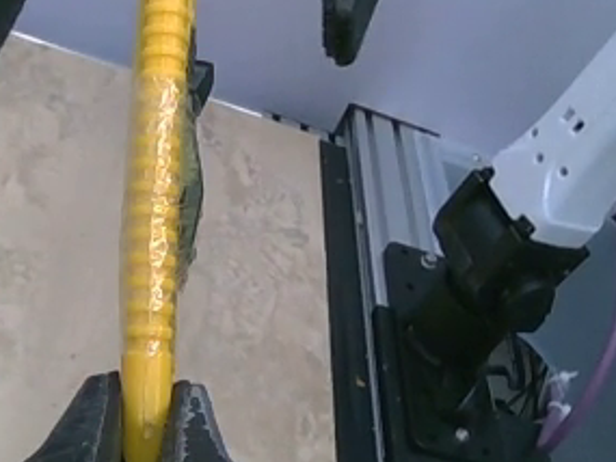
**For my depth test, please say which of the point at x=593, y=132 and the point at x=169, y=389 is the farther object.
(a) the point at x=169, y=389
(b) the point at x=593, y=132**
b

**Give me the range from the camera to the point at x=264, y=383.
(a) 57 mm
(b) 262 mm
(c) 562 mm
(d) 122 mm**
c

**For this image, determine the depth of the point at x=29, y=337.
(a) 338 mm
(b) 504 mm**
b

